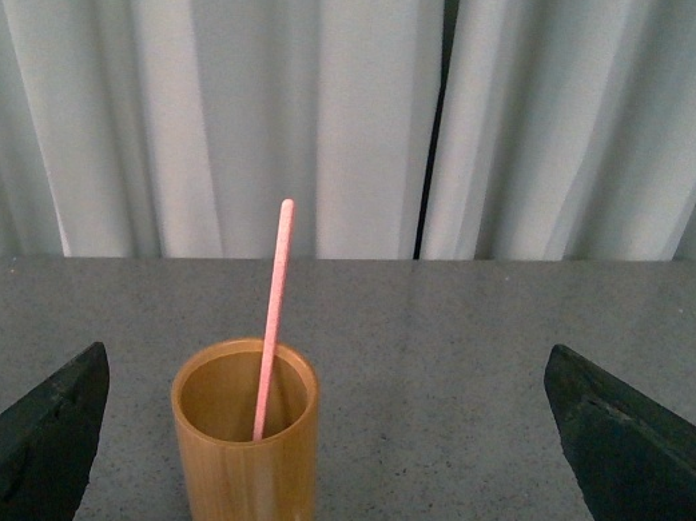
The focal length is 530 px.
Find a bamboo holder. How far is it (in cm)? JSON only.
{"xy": [247, 488], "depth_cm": 27.9}
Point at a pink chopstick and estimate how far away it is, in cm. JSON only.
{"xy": [273, 314], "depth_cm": 30.9}
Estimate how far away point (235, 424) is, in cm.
34.6
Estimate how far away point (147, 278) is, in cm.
64.3
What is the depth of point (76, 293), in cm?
61.6
